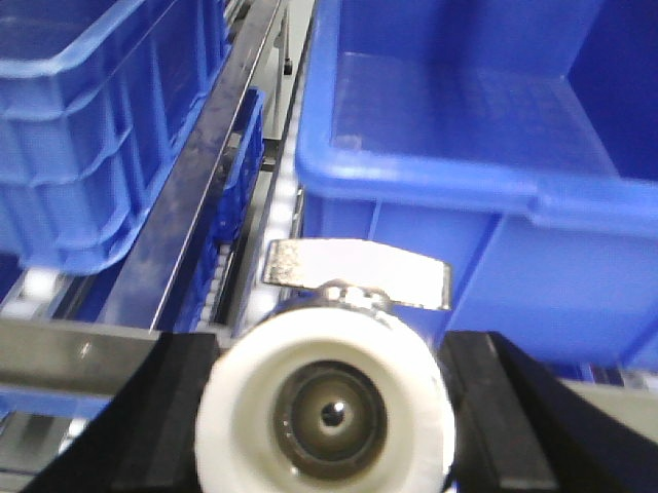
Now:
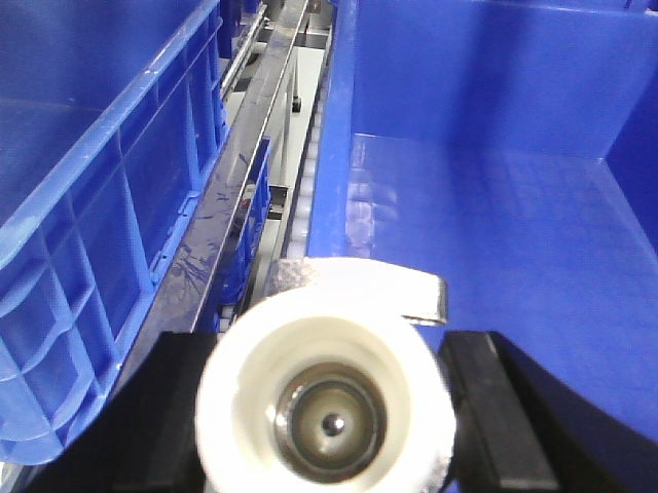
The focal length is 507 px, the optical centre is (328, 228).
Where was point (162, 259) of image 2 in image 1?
[178, 140]
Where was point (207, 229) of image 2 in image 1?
[215, 119]
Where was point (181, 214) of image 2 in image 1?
[191, 109]
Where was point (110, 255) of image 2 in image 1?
[141, 110]
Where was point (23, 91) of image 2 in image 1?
[38, 13]
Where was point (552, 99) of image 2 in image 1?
[520, 19]
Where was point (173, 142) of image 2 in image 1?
[186, 36]
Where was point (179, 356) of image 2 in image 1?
on the gripper
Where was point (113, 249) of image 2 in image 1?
[144, 105]
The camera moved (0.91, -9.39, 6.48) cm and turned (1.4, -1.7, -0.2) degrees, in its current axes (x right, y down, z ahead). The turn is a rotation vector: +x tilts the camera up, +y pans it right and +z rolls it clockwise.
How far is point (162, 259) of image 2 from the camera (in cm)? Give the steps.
Same point in image 1: (178, 140)
Lens distortion: small
With the camera's turn undone = (178, 140) rotated by (-1.4, 1.7, 0.2) degrees = (195, 153)
Disparity in y = 153 - 259 = -106 px
Pixels from centre = 153 - 228 = -75 px
Depth = (focal length * move down - pixels from centre * move ahead) / disparity = (507 * (-9.39) - (-75) * 6.48) / (-106) = (-4760.73 - (-486)) / (-106) = -4274.73 / (-106) = 40.3 cm
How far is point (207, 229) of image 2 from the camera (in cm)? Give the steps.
Same point in image 1: (215, 119)
Lens distortion: small
With the camera's turn undone = (215, 119) rotated by (-1.4, 1.7, 0.2) degrees = (232, 132)
Disparity in y = 132 - 229 = -97 px
Pixels from centre = 132 - 228 = -96 px
Depth = (focal length * move down - pixels from centre * move ahead) / disparity = (507 * (-9.39) - (-96) * 6.48) / (-97) = (-4760.73 - (-622.08)) / (-97) = -4138.65 / (-97) = 42.7 cm
